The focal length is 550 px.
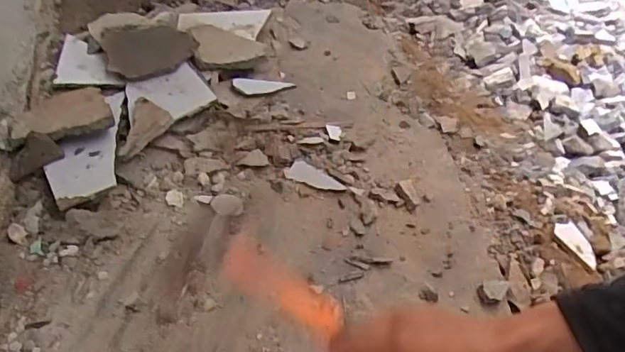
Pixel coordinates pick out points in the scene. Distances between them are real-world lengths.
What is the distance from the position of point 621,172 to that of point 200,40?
2.238 feet

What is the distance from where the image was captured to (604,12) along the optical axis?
1.23 m

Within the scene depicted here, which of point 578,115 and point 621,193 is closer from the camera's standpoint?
point 621,193

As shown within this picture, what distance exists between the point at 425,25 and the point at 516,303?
2.012 ft

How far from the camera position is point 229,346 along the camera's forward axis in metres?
0.58

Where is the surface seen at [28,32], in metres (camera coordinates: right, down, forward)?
(-0.482, -0.244, 0.928)

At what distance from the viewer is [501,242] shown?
710mm

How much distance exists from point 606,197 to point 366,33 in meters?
0.51

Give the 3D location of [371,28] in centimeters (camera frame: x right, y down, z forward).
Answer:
(11.6, -28.9, 107.1)

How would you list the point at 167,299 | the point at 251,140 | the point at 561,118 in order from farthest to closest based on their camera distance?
1. the point at 561,118
2. the point at 251,140
3. the point at 167,299

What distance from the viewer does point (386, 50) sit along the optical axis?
1.00 metres

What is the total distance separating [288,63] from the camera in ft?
3.03

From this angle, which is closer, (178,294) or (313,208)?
(178,294)

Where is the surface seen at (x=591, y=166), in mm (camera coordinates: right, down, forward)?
(426, -15, 834)

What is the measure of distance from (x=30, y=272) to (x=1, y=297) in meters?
0.04

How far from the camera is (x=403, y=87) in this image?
927mm

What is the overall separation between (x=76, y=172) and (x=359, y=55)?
525 millimetres

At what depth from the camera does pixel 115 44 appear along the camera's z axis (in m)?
0.87

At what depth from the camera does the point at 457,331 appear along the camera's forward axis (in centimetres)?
35.2

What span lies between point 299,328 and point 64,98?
1.611 ft

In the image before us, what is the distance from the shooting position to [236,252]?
66.1 centimetres

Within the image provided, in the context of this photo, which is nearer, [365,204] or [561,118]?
[365,204]

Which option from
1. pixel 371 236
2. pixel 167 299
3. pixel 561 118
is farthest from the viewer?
pixel 561 118
